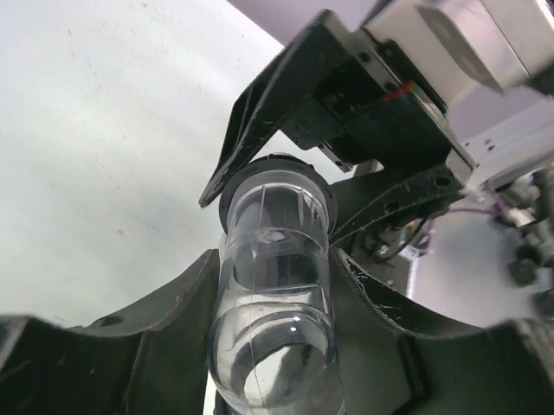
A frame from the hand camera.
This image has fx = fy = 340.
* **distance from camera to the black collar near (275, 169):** 16.7 cm
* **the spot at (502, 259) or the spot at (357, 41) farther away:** the spot at (502, 259)
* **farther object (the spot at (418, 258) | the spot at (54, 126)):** the spot at (418, 258)
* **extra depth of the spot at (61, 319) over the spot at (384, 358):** 25.1 cm
